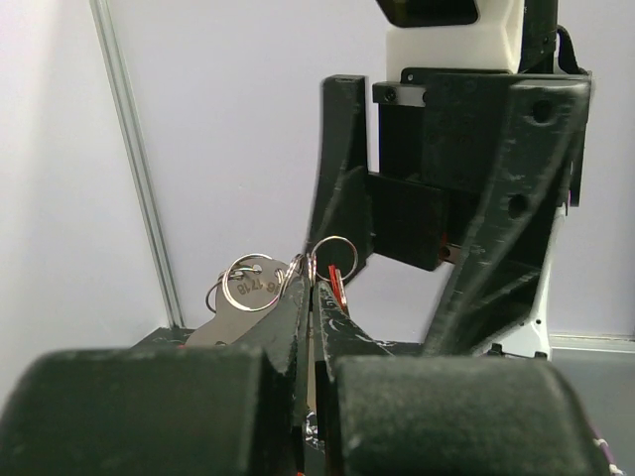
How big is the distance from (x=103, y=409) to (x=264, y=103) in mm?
811

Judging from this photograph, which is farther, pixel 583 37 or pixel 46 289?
pixel 46 289

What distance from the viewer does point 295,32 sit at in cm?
72.1

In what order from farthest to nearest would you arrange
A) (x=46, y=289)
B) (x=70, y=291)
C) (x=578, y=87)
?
(x=70, y=291), (x=46, y=289), (x=578, y=87)

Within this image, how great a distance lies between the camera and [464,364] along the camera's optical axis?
0.033m

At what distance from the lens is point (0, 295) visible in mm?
644

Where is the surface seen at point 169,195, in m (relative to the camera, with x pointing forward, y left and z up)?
(0.922, 0.358, 0.109)

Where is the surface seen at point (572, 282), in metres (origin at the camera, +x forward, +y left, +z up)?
(0.706, -0.469, -0.075)

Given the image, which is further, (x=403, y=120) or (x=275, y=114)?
(x=275, y=114)

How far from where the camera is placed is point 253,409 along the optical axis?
31mm

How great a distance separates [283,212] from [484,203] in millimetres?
713

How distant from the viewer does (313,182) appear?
31.52 inches

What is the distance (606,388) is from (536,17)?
24.48 inches

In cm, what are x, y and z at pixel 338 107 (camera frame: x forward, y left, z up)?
(17.8, -0.9, 6.2)

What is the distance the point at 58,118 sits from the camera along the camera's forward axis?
732 millimetres

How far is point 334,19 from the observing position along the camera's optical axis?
0.695 m

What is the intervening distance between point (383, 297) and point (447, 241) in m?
0.651

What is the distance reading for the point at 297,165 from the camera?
0.799 metres

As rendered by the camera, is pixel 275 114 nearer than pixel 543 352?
No

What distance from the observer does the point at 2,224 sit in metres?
0.645

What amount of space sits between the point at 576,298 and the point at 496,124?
719 mm

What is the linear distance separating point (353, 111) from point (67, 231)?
77.4cm

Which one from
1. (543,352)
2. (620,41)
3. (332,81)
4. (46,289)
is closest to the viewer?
(332,81)
